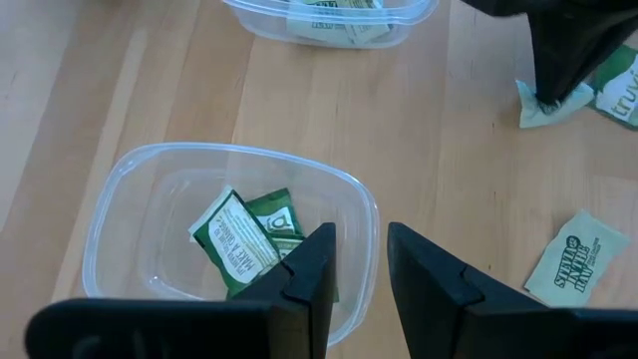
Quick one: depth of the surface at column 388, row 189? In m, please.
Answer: The camera is 0.210 m from the surface at column 388, row 189.
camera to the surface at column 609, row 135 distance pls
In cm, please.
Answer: Looks like 21.2 cm.
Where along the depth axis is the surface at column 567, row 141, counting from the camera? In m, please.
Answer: Maybe 0.212 m.
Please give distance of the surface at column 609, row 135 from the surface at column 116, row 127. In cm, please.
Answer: Close to 33.6 cm.
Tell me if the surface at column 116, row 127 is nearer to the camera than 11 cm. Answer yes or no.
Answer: No.
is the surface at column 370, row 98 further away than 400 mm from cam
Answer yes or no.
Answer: No.
